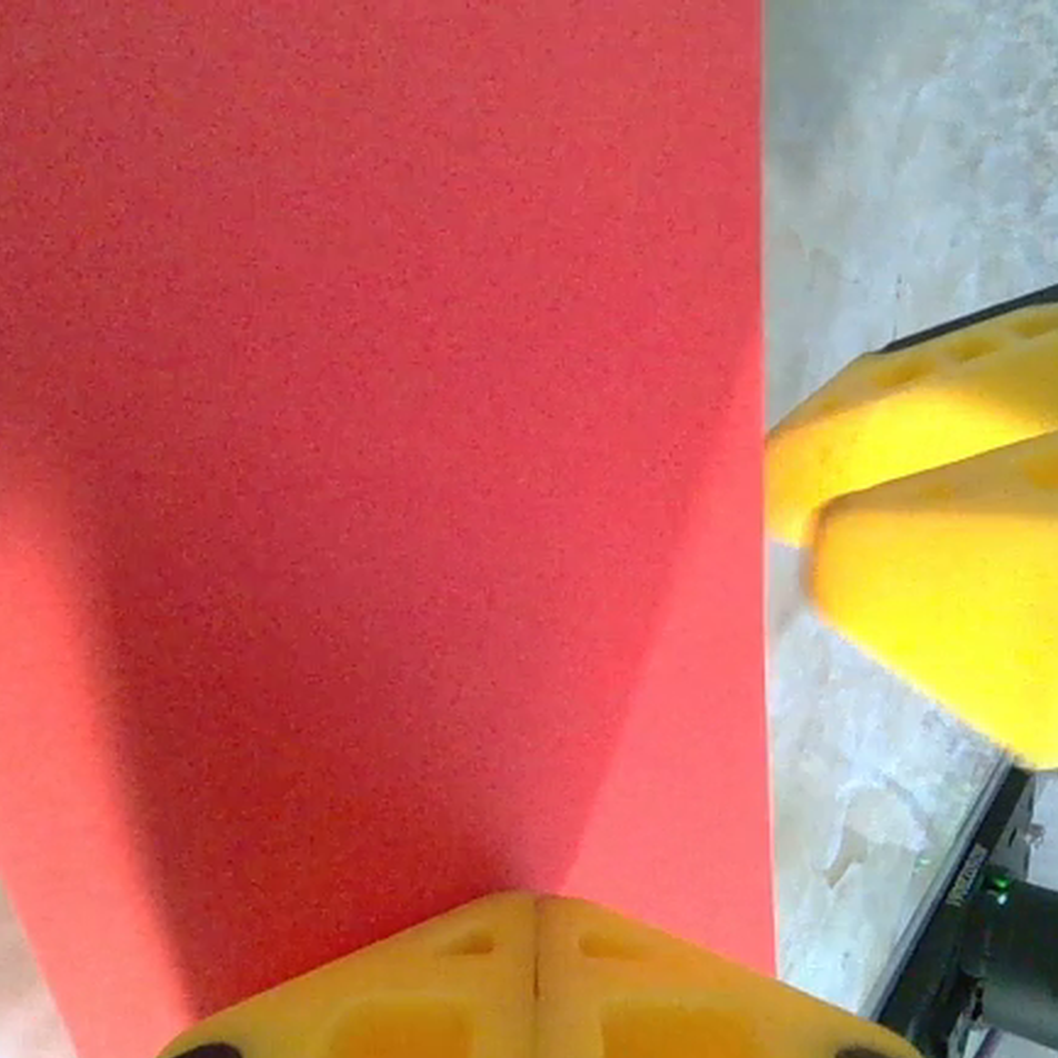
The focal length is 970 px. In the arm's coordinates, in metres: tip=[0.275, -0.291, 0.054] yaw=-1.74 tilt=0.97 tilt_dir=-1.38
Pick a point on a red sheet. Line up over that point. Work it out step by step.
Red sheet: pixel (277, 365)
Spot straight below the gripper: (453, 913)
Error right in the picture: about -0.017 m
Error up in the picture: about 0.055 m
Picture right, in the arm's axes = (cos(yaw), sin(yaw)) = (cos(-1.74), sin(-1.74)) = (-0.168, -0.986)
Picture up, in the arm's axes = (-sin(yaw), cos(yaw)) = (0.986, -0.168)
Move = error right * picture right + error up * picture up = -0.017 * (-0.168, -0.986) + 0.055 * (0.986, -0.168) = (0.057, 0.008) m
Goal = tip + move = (0.275, -0.291) + (0.057, 0.008) = (0.332, -0.283) m
Distance to move = sqrt(0.057^2 + 0.008^2) = 0.058 m
Lined up before the move (within 0.02 m)? 0.058 >= 0.02, so no
